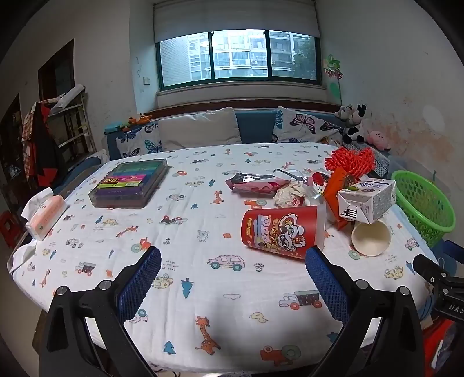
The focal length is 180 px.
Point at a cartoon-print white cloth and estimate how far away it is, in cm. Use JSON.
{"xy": [260, 302], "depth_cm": 19.4}
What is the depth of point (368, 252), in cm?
22.5
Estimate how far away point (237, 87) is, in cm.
173.8
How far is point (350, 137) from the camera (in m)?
1.170
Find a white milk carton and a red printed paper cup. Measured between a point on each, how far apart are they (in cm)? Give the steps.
White milk carton: pixel (363, 202), depth ~ 19.5 cm
Red printed paper cup: pixel (287, 232), depth ~ 21.3 cm
Offset across the image ~ 11.5 cm
Depth offset = 21.3 - 19.5 = 1.8 cm
Total distance = sqrt(offset across the image**2 + depth offset**2) = sqrt(11.5**2 + 1.8**2) = 11.6 cm
